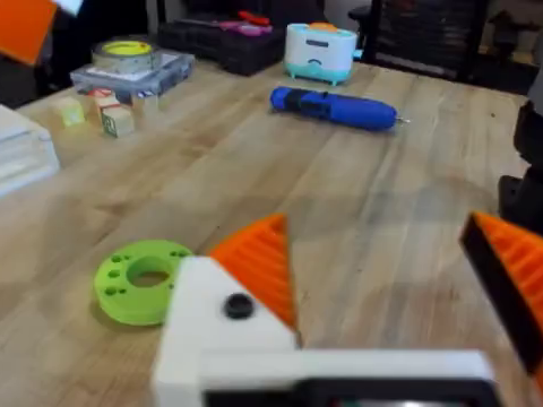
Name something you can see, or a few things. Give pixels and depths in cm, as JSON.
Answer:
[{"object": "lime-green disc", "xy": [141, 280], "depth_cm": 37.4}, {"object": "blue screwdriver", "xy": [334, 107], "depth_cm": 64.9}]

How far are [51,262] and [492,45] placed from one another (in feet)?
6.51

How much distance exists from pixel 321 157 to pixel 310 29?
329 mm

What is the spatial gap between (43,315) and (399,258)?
333 millimetres

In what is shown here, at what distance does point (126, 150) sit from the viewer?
1.846 ft

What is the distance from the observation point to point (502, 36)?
1.75 metres

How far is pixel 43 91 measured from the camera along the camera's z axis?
2.68m

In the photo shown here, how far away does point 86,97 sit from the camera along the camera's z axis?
694mm

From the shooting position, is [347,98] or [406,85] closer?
[347,98]

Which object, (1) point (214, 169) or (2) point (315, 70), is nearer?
(1) point (214, 169)

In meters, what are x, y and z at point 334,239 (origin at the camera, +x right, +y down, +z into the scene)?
(0.068, 0.038, 0.442)

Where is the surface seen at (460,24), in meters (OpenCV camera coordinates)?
(0.761, -0.719, 1.644)

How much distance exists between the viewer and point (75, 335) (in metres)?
0.33

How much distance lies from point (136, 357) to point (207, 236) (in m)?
0.15

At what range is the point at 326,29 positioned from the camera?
0.78 m

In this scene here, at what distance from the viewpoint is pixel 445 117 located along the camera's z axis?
0.73 metres

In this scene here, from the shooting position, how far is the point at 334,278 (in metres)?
0.40

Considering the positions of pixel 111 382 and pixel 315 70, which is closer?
pixel 111 382
